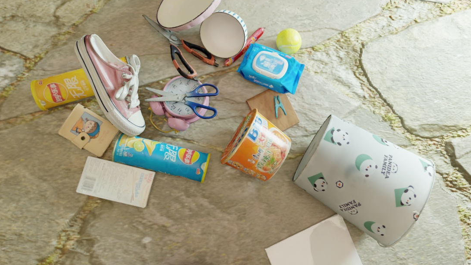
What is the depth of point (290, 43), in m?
0.988
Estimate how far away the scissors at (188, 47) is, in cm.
96.8
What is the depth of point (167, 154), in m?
0.882
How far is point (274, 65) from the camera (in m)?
0.969
